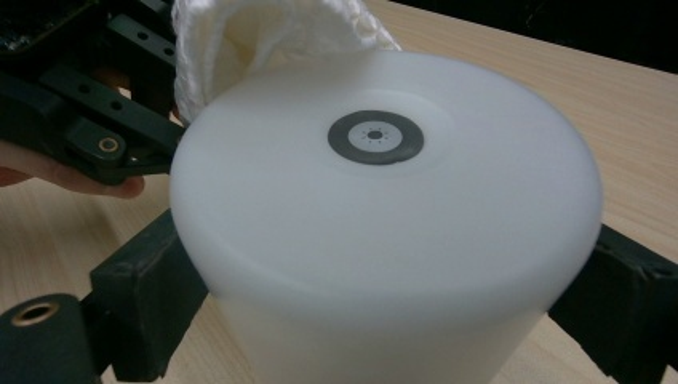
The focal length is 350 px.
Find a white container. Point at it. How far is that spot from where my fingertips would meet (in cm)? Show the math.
Where the fingertips would meet: at (365, 212), depth ≈ 11.2 cm
White container: at (387, 269), depth ≈ 4.2 cm
Forward = object depth − fingertip depth = 4.2 − 11.2 = -7.0 cm
Right of the fingertips ≈ -0.3 cm
Down from the fingertips ≈ 0.3 cm
Straight-line distance = √(forward² + right² + down²) = √((-7.0)² + (-0.3)² + 0.3²) = 7.0 cm
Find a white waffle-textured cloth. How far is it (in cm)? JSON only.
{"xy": [240, 36], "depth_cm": 8.4}
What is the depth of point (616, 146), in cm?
25.6
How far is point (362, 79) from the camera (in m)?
0.072
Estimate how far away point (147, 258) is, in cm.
6.1
